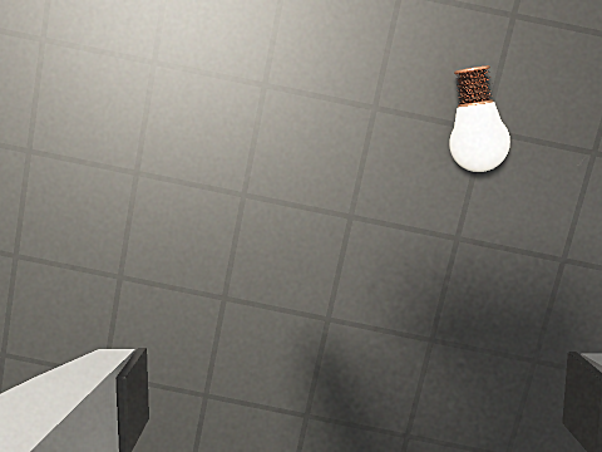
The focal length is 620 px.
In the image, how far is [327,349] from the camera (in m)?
0.272

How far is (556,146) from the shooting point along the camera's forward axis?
25.5 cm

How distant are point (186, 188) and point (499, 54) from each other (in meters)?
0.139

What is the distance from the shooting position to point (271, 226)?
26.3cm

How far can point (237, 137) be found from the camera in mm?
256

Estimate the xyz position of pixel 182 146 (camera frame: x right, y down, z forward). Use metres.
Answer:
(-0.049, -0.033, 0.257)

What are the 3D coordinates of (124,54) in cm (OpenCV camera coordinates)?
(-7.2, -7.0, 25.1)

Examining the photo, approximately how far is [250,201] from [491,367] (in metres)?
0.127

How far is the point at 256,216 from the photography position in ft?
0.860

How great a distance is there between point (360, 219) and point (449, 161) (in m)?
0.044

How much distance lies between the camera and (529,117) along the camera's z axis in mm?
254

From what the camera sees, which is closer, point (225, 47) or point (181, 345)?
point (225, 47)

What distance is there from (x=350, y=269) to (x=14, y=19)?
17.2 centimetres

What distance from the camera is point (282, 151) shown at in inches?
10.13

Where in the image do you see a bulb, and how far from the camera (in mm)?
(478,124), 235 mm

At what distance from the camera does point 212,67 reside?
252mm
